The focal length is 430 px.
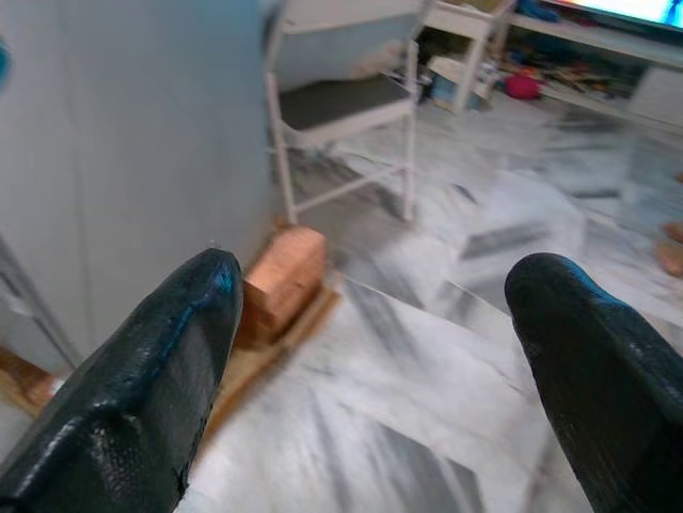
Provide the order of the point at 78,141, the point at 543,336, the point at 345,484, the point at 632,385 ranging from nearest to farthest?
the point at 632,385, the point at 543,336, the point at 78,141, the point at 345,484

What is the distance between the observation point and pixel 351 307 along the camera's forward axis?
1075 mm

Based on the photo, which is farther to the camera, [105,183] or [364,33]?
[364,33]

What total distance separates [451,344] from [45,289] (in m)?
0.829

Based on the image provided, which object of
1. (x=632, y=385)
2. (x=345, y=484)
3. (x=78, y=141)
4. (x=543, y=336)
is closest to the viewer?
(x=632, y=385)

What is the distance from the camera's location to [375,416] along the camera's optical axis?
89.2 centimetres

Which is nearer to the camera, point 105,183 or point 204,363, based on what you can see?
point 204,363

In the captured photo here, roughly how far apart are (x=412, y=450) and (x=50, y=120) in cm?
80.0

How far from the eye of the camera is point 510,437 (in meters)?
0.887

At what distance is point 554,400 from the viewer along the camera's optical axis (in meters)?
0.084

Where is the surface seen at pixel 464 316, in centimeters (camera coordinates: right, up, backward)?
(30.8, -16.5, -108.8)

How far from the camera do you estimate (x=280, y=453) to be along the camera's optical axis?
0.829 meters

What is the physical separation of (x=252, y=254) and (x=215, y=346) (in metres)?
0.803

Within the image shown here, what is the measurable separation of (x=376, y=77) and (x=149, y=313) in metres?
1.123

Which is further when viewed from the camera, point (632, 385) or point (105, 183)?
point (105, 183)

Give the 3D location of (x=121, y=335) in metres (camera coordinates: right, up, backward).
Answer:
(-0.033, -0.013, -0.065)

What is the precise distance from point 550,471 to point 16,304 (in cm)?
93.3

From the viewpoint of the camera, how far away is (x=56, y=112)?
398 mm

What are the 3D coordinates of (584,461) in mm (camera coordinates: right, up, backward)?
(42, -37, -75)

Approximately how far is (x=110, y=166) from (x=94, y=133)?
0.042 m

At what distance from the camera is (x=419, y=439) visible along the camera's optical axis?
86.8cm

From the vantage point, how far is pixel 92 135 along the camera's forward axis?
0.440m

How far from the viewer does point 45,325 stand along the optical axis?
1.583 feet
